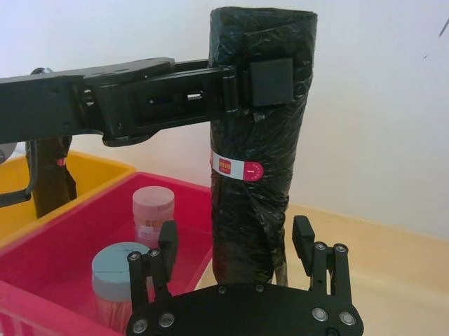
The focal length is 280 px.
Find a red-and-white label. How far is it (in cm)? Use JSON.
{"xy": [247, 171], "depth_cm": 12.9}
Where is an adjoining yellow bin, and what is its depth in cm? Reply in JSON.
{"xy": [94, 173], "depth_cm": 44.4}
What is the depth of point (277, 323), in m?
0.100
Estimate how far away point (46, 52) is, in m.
0.488
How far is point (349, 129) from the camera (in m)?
0.376
